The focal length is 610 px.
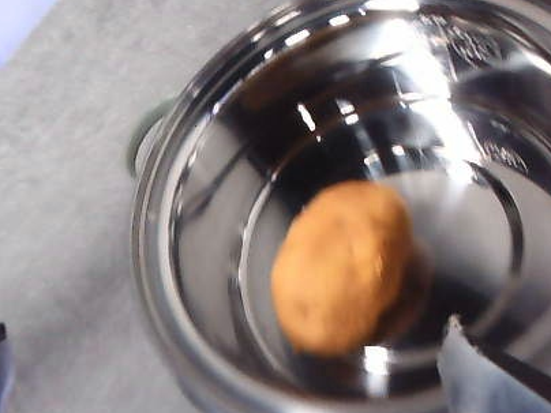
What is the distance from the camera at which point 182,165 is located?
332mm

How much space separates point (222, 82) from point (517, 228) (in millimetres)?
173

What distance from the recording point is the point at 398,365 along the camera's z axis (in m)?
0.32

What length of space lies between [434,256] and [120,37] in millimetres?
426

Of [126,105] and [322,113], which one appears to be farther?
[126,105]

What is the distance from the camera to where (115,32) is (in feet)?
2.10

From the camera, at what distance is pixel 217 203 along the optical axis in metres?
0.34

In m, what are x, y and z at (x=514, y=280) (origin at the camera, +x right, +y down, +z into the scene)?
(0.121, 0.038, 0.322)

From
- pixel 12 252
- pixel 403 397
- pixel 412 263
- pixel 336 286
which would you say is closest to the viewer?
pixel 403 397

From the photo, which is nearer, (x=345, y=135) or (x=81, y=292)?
(x=345, y=135)

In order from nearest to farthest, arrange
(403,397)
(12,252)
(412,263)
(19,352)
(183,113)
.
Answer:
(403,397) → (183,113) → (412,263) → (19,352) → (12,252)

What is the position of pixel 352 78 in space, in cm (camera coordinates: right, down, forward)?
(4.3, -7.1, 34.9)

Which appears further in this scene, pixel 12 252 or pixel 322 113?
pixel 12 252

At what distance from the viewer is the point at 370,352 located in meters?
0.33

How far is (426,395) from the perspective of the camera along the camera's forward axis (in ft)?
0.76

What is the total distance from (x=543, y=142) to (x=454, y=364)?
0.21 metres

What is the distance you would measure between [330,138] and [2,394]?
281mm

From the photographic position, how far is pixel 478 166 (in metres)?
0.35

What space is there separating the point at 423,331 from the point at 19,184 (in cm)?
42.8

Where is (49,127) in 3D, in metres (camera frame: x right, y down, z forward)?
(-0.229, -0.081, 0.611)

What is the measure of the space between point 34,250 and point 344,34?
1.160 feet

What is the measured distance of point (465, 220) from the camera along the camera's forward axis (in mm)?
351

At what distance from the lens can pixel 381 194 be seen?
31.0cm
